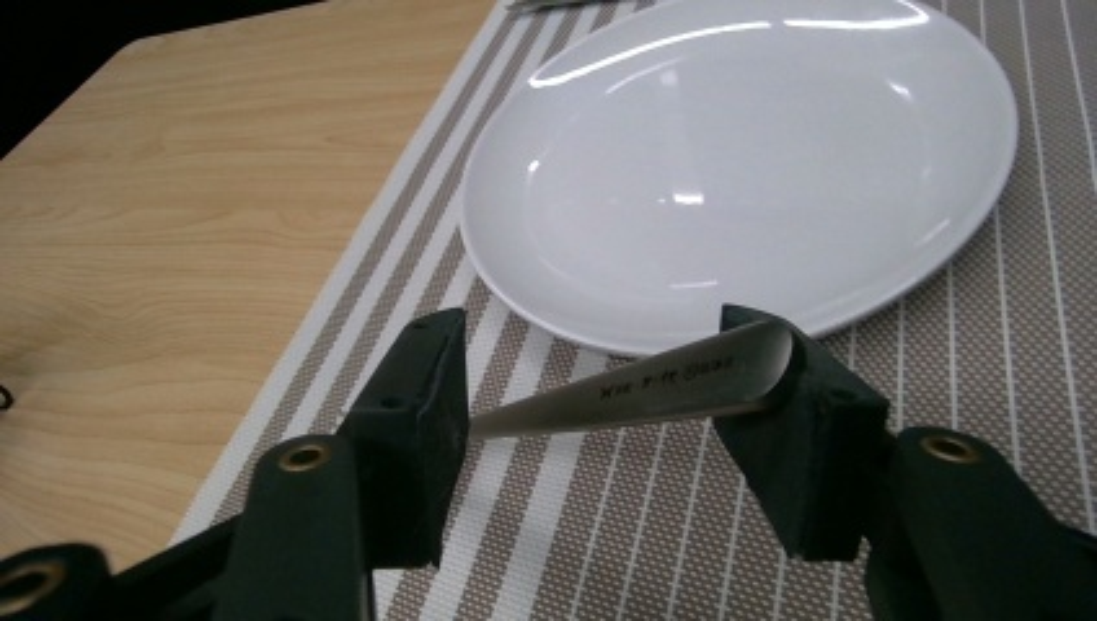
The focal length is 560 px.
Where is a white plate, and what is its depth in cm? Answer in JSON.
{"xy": [749, 153], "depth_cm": 22.8}
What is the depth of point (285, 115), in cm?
38.8
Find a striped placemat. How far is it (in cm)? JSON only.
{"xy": [606, 523], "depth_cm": 16.7}
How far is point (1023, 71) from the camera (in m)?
0.21
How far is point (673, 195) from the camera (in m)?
0.23
